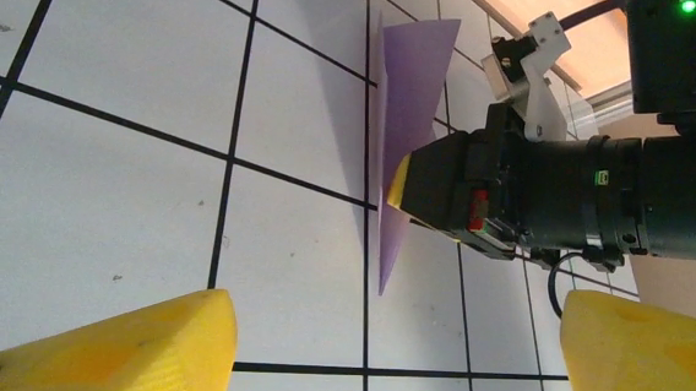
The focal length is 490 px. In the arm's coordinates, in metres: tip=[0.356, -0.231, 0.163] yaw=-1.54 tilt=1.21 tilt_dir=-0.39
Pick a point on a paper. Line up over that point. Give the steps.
Paper: at (414, 49)
Where the gripper would land: (96, 373)
Gap right in the image ~ 0.154 m
Gap up in the image ~ 0.244 m
Image right, in the arm's axes = (cos(yaw), sin(yaw)) = (cos(-1.54), sin(-1.54)) = (0.031, -1.000)
Image up, in the arm's axes = (-sin(yaw), cos(yaw)) = (1.000, 0.031)
Move = gap right * image right + gap up * image up = 0.154 * (0.031, -1.000) + 0.244 * (1.000, 0.031) = (0.249, -0.146) m
Goal = tip + move = (0.356, -0.231) + (0.249, -0.146) = (0.605, -0.377) m
Distance to move = sqrt(0.249**2 + (-0.146)**2) = 0.289 m
Lined up to begin with (within 0.02 m)? 0.289 >= 0.02, so no
